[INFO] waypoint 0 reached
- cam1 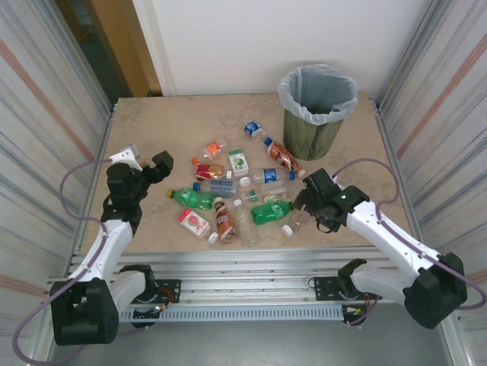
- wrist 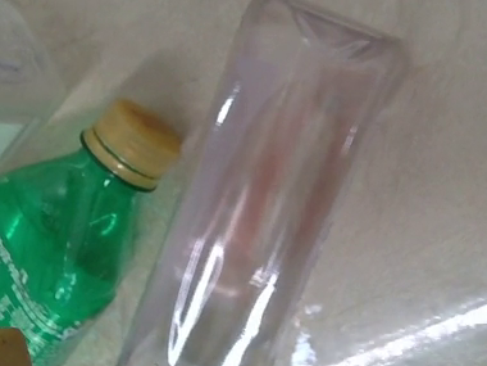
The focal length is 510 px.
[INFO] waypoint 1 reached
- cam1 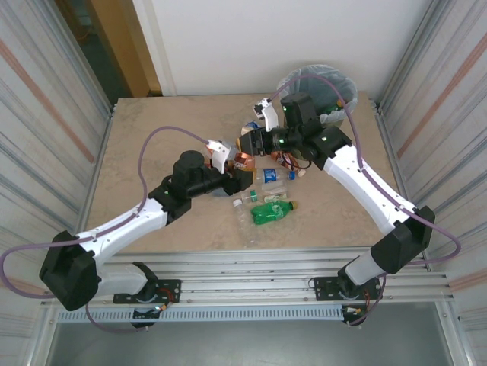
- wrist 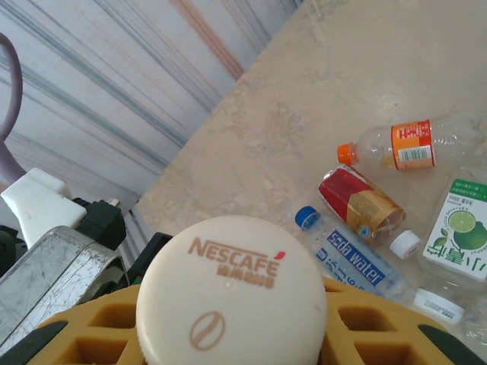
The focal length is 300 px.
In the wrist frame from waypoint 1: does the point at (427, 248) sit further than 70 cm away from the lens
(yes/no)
no
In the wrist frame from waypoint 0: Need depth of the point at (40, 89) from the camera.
approximately 18.5 cm
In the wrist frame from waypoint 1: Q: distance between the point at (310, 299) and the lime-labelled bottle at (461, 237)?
approximately 31.8 cm
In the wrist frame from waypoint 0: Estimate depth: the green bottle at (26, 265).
approximately 17.7 cm
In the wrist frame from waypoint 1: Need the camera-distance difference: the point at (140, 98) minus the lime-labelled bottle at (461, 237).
approximately 36.0 cm
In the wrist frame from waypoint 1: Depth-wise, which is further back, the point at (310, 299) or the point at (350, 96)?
the point at (350, 96)
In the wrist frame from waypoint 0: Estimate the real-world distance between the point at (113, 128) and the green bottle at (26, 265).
approximately 5.6 cm
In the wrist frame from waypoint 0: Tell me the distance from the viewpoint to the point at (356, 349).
approximately 18.9 cm
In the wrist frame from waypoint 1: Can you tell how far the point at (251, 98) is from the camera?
approximately 63.3 cm
